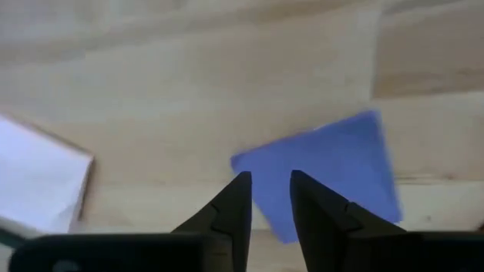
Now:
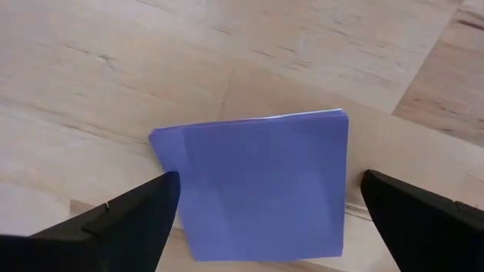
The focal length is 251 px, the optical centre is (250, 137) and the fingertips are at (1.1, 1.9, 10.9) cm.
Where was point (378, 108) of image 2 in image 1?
[358, 100]
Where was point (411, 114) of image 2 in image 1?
[393, 92]
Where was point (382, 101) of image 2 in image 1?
[357, 94]
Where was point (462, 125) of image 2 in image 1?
[446, 82]
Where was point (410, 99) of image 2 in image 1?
[385, 82]
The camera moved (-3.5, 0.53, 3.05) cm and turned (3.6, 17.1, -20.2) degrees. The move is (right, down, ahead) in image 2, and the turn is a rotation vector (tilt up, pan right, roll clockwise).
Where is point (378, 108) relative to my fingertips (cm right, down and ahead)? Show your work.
Match in image 1: (358, 100)
Lens distortion: small
Without the rotation = (358, 100) rotated by (-3.6, -17.1, 20.2) degrees = (281, 142)
Shift in x = 281 − 378 = -97 px
Pixels from centre = 281 − 250 = 31 px
Depth = (focal length × move right − pixels from centre × move ahead) / shift = (251 × (-3.5) − 31 × 3.05) / (-97) = (-878.5 − 94.55) / (-97) = -973.05 / (-97) = 10.0 cm
Right of the camera = (x − centre x) × depth / focal length = (378 − 250) × 10.0 / 251 = 5.1 cm
Down from the camera = (y − centre y) × depth / focal length = (108 − 137) × 10.0 / 251 = -1.2 cm
Offset = (right, down, depth) − fingertips = (5.1, -1.2, 10.0) − (1.1, 1.9, 10.9) = (4.0, -3.1, -0.9) cm
If I closed now, would that point be between the fingertips? no
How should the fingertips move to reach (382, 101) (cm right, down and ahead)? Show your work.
Match in image 1: (357, 94)
Lens distortion: small
Without the rotation = (357, 94) rotated by (-3.6, -17.1, 20.2) degrees = (282, 136)
Shift in x = 282 − 382 = -100 px
Pixels from centre = 282 − 250 = 32 px
Depth = (focal length × move right − pixels from centre × move ahead) / shift = (251 × (-3.5) − 32 × 3.05) / (-100) = (-878.5 − 97.6) / (-100) = -976.1 / (-100) = 9.8 cm
Right of the camera = (x − centre x) × depth / focal length = (382 − 250) × 9.8 / 251 = 5.2 cm
Down from the camera = (y − centre y) × depth / focal length = (101 − 137) × 9.8 / 251 = -1.4 cm
Offset = (right, down, depth) − fingertips = (5.2, -1.4, 9.8) − (1.1, 1.9, 10.9) = (4.1, -3.3, -1.1) cm
If I closed now, would that point be between the fingertips? no
